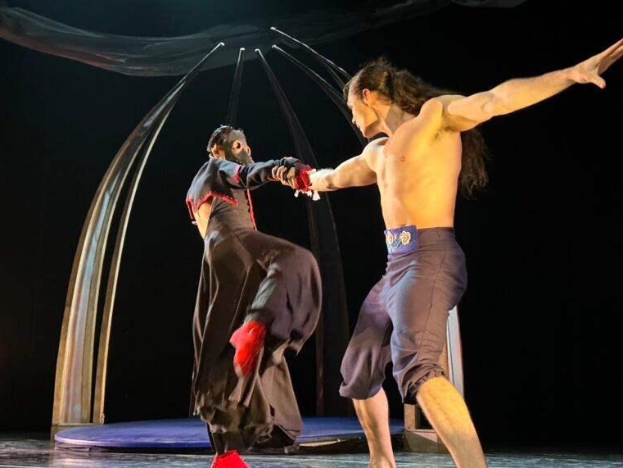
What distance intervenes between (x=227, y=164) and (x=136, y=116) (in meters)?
3.49

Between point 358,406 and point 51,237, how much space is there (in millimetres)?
4449

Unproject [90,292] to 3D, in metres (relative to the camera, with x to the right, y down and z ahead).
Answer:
(-1.52, 0.40, 4.87)

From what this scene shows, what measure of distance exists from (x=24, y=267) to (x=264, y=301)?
399 cm

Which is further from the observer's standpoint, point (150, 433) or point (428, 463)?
point (150, 433)

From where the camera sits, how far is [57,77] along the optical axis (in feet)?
19.3

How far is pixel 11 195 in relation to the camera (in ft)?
19.2

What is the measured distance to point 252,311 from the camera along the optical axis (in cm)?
257

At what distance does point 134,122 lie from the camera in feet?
19.8

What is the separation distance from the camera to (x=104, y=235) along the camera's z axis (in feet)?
16.3

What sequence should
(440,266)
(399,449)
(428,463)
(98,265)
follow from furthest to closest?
1. (98,265)
2. (399,449)
3. (428,463)
4. (440,266)

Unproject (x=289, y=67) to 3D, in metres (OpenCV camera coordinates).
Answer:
(-0.19, -1.43, 6.10)

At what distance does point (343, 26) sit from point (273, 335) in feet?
10.3

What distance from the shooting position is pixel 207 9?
5.50m

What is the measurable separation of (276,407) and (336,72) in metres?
2.74

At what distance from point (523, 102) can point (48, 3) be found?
15.4ft

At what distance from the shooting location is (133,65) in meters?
5.25

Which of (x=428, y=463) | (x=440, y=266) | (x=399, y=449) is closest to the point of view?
(x=440, y=266)

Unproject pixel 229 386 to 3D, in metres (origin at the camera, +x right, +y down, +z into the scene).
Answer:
(-0.29, 0.55, 2.54)

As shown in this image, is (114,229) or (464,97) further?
(114,229)

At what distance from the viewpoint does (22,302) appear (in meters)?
5.93

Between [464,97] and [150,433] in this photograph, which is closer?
[464,97]

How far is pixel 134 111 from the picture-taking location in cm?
600
